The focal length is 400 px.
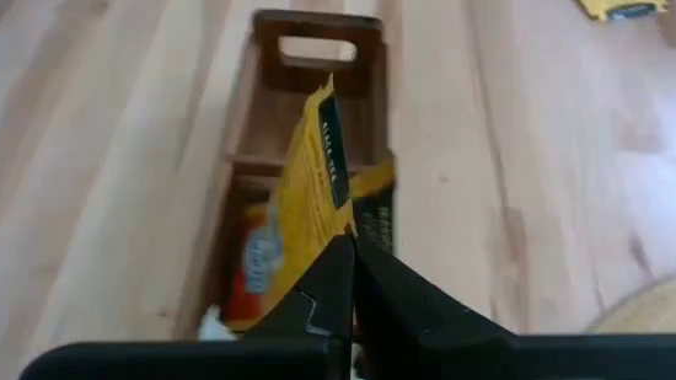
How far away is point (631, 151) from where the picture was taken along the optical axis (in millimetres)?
256

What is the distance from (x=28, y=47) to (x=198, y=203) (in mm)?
185

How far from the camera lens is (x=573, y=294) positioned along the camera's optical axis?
0.687ft

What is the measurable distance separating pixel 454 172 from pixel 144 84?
0.21 meters

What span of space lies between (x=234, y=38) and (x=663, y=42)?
31.7 centimetres

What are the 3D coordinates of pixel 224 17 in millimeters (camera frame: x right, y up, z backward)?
(-86, 129, -297)

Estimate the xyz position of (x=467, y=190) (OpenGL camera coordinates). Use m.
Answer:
(0.075, 0.000, -0.236)

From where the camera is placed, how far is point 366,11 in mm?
307

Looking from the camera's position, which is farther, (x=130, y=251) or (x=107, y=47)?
(x=107, y=47)

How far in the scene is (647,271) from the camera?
8.59 inches

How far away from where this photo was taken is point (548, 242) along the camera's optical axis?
0.731 ft

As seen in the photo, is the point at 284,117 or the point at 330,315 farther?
the point at 284,117

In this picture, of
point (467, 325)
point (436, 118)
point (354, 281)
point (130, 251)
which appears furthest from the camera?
point (436, 118)

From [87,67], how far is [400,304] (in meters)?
0.29

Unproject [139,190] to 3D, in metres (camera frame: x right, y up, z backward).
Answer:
(-0.113, 0.000, -0.223)

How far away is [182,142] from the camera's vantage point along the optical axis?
0.24 metres

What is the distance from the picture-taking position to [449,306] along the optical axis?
0.07 m

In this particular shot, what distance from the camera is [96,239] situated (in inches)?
8.18

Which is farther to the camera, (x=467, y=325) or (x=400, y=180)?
(x=400, y=180)

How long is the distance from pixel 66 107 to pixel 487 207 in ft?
0.88

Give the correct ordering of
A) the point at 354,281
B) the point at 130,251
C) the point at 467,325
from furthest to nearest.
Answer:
the point at 130,251, the point at 354,281, the point at 467,325

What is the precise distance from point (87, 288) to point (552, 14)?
0.37 meters

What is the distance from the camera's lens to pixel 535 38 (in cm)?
30.1
